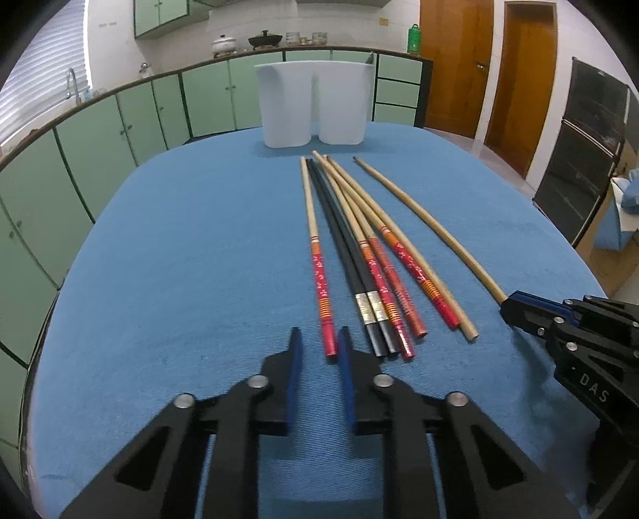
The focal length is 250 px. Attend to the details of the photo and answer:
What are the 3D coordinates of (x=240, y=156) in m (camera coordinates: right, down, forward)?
(-0.103, -0.153, 0.287)

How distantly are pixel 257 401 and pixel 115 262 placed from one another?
0.636 feet

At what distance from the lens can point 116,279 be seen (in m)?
0.151

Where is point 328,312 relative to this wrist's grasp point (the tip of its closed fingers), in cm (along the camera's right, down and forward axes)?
(0.6, -1.2, 0.4)

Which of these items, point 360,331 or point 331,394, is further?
point 360,331

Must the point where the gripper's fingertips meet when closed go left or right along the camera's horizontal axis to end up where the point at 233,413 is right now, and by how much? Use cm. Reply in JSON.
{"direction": "left", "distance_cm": 2.5}

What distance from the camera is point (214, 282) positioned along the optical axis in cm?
15.1

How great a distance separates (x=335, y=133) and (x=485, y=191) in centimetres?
21.2

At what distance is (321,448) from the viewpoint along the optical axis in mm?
89

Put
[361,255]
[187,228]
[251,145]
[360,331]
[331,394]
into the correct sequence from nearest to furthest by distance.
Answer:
[331,394]
[360,331]
[361,255]
[187,228]
[251,145]

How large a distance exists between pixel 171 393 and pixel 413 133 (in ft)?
1.627

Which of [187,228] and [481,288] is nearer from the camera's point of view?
[481,288]

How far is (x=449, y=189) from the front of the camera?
0.775 feet

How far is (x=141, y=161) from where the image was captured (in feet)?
3.941

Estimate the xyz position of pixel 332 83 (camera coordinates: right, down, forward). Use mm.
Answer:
(17, -232, 236)

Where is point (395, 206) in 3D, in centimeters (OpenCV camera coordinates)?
(7.0, -5.9, 20.8)

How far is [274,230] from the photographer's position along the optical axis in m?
0.184

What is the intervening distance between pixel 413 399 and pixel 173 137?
7.314ft

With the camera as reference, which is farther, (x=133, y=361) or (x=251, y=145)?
(x=251, y=145)

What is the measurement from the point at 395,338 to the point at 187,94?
2421 millimetres

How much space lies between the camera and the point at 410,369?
0.114 meters

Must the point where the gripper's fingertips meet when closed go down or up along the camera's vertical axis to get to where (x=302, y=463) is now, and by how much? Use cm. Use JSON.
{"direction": "down", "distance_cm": 5.1}

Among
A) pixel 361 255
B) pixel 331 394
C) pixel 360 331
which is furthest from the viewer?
pixel 361 255

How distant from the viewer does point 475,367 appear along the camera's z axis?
0.111 meters

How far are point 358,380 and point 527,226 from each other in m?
0.270

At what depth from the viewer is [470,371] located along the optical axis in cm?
10.9

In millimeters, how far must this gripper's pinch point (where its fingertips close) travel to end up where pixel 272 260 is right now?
62
